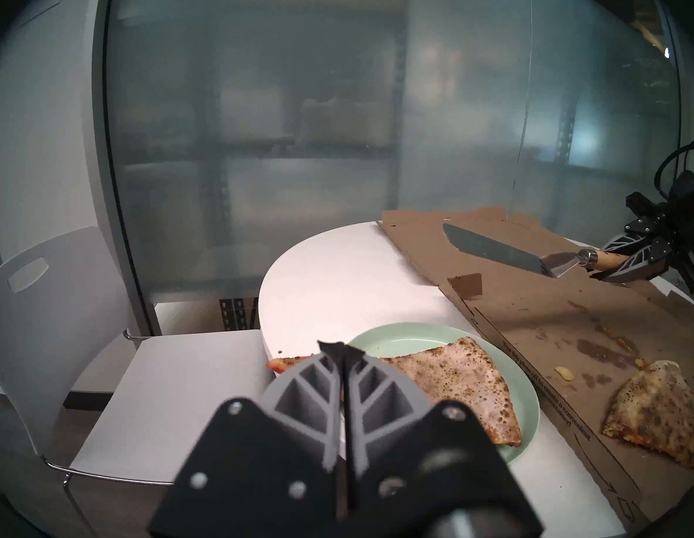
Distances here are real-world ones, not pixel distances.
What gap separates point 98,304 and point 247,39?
0.797m

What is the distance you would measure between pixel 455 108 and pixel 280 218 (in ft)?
2.212

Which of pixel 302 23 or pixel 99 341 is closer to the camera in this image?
pixel 99 341

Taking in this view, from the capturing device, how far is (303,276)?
0.495m

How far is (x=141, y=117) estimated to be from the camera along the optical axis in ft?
2.354

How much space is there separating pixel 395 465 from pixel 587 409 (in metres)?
0.291

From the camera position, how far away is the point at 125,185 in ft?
2.549

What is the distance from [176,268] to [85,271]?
13.51 inches

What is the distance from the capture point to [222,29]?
67.5 cm

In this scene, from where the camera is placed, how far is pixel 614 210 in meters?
1.184

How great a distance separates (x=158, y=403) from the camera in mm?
569

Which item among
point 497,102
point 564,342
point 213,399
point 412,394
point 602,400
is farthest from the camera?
point 497,102

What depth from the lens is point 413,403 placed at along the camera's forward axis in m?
0.078

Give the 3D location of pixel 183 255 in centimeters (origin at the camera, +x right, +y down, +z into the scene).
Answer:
(-54.1, -4.7, 90.6)

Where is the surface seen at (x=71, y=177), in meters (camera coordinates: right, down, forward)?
(-0.783, -0.264, 0.663)

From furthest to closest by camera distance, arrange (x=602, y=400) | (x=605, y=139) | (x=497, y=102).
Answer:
(x=605, y=139), (x=497, y=102), (x=602, y=400)

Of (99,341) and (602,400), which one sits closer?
(602,400)

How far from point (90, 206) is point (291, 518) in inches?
39.73

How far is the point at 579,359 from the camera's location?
0.968 feet

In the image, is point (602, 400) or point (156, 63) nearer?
point (602, 400)

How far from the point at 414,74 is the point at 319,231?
0.575 meters

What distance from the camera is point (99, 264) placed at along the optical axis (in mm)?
621

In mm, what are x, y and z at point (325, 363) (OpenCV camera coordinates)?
(-8, 35, 105)
